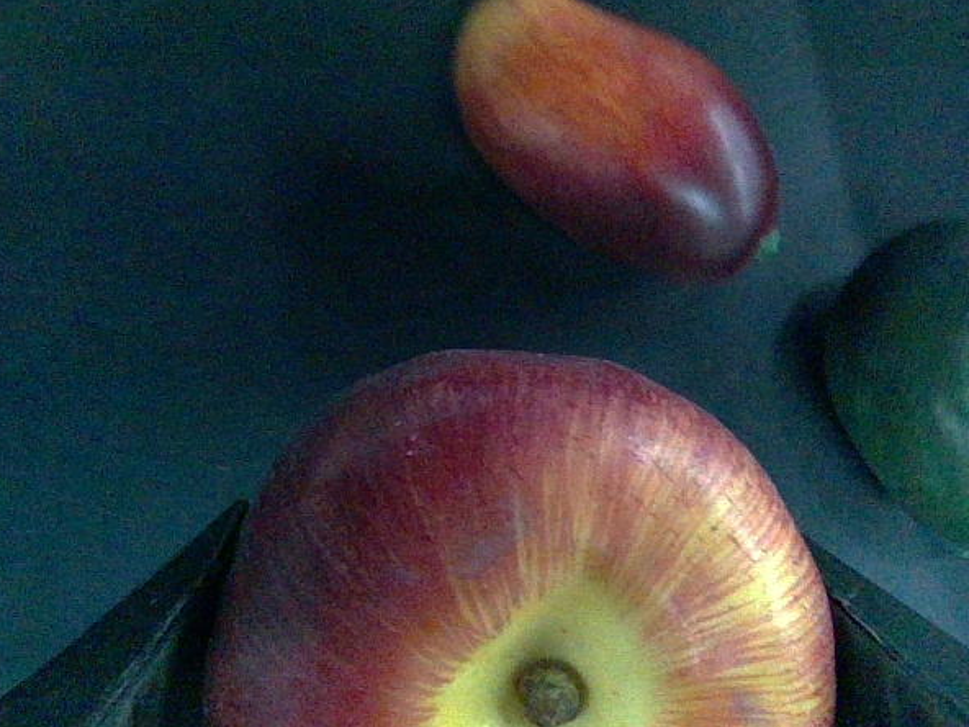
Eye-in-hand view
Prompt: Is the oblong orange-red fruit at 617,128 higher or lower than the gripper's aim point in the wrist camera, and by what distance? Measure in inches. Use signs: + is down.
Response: -1.6

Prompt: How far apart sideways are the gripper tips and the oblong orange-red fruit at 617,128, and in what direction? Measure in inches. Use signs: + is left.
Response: -1.5

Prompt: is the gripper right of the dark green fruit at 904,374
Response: no

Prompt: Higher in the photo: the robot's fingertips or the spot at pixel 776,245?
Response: the spot at pixel 776,245

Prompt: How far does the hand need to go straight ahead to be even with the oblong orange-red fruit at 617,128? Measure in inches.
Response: 4.4

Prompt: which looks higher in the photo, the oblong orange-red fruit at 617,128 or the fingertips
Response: the oblong orange-red fruit at 617,128

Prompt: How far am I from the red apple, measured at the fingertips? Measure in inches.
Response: 1.5

